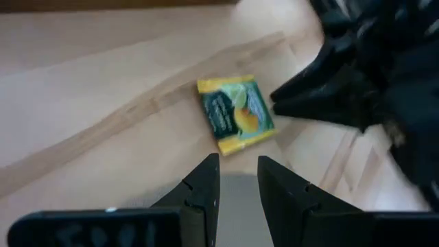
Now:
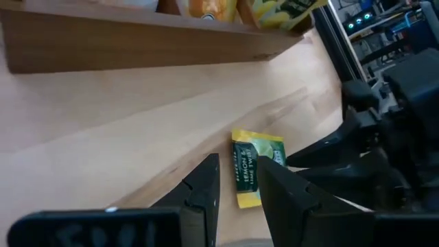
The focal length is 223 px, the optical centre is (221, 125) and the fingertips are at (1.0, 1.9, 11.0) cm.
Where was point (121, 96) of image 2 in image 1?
[66, 39]
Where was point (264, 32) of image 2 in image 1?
out of view
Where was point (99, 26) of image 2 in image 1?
out of view
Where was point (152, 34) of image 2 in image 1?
out of view
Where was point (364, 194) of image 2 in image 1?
[341, 111]
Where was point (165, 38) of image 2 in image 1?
out of view
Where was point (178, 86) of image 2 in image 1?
[131, 30]
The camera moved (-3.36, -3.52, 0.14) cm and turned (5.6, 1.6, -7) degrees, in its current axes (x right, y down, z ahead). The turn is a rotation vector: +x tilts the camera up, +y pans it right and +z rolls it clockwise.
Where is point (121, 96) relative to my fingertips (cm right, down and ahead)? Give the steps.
Same point in image 1: (66, 39)
Lens distortion: small
With the camera's turn undone = (66, 39) rotated by (-5.6, -1.6, 7) degrees = (73, 44)
Shift in y = 44 − 96 = -52 px
Pixels from centre = 44 − 125 = -81 px
Depth = (focal length × move down − pixels from centre × move ahead) ÷ shift = (223 × (-3.52) − (-81) × 0.14) ÷ (-52) = (-784.96 − (-11.34)) ÷ (-52) = -773.62 ÷ (-52) = 14.9 cm
Right of the camera = (x − centre x) × depth ÷ focal length = (121 − 221) × 14.9 ÷ 223 = -6.7 cm
Down from the camera = (y − centre y) × depth ÷ focal length = (96 − 125) × 14.9 ÷ 223 = -1.9 cm
From the fingertips = (right, down, depth) − fingertips = (-6.7, -1.9, 14.9) − (1.0, 1.9, 11.0) = (-7.7, -3.8, 3.9) cm
Between the fingers? no
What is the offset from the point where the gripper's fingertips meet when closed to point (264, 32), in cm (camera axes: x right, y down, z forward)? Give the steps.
Same point in image 1: out of view, so can't triangulate
Depth ≈ 19.8 cm
Right of the camera = (x − centre x) × depth ÷ focal length = (264 − 221) × 19.8 ÷ 223 = 3.8 cm
Down from the camera = (y − centre y) × depth ÷ focal length = (32 − 125) × 19.8 ÷ 223 = -8.3 cm
From the fingertips = (right, down, depth) − fingertips = (3.8, -8.3, 19.8) − (1.0, 1.9, 11.0) = (2.8, -10.2, 8.8) cm
Between the fingers? no
